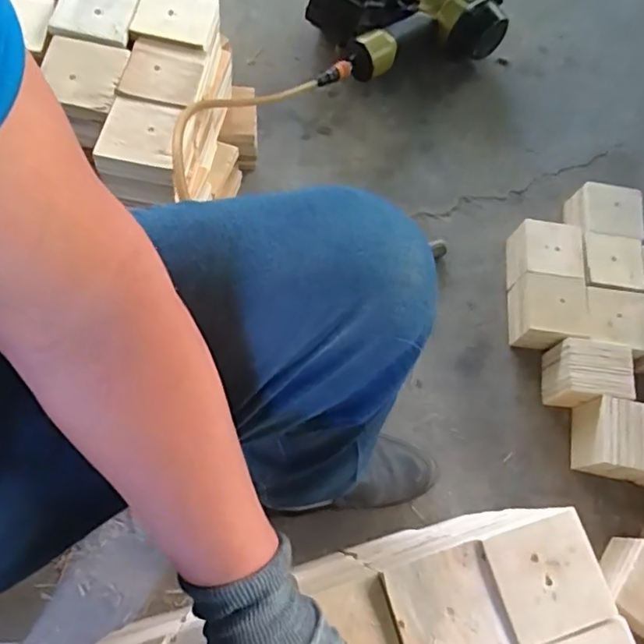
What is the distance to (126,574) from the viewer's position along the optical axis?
73.6cm

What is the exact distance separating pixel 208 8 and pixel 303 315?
0.548m

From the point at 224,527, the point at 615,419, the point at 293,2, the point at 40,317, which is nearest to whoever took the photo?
the point at 40,317

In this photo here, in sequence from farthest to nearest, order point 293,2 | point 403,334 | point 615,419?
point 293,2, point 615,419, point 403,334

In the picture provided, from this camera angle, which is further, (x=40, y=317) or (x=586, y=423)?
(x=586, y=423)

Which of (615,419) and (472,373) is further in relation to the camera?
(472,373)

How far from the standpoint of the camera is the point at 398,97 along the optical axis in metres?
1.084

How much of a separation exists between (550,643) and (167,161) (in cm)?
58.2

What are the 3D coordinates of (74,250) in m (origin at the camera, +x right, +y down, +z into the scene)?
(-0.111, -0.032, 0.257)

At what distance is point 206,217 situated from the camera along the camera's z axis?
0.379 metres

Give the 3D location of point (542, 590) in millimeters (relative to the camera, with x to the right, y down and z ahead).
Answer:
(186, 227, 485)

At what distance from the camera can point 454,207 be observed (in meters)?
1.011

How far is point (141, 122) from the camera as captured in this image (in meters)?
0.643

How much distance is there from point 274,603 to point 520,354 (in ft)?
2.164

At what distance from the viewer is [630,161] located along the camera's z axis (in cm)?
113.2

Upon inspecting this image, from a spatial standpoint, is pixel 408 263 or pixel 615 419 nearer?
pixel 408 263

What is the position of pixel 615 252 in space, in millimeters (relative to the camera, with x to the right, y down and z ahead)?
(473, -112, 924)

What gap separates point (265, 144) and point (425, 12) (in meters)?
0.443

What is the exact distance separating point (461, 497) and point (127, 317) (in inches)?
25.51

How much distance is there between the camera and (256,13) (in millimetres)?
1183

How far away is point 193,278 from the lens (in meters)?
0.365

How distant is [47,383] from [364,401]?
218mm

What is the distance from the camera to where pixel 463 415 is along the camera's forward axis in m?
0.867
